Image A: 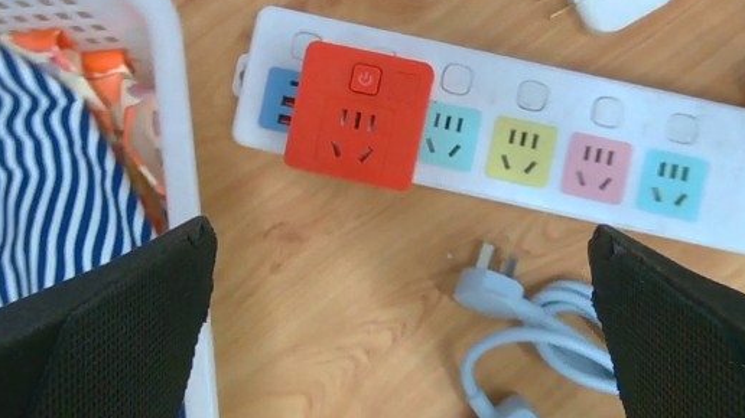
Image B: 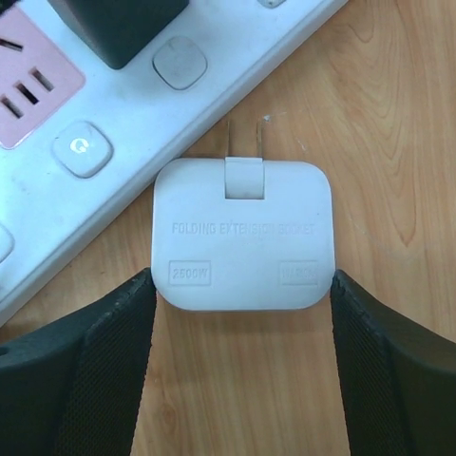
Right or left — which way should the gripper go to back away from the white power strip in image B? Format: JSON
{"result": "right"}
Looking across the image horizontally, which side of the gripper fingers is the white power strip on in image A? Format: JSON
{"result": "right"}
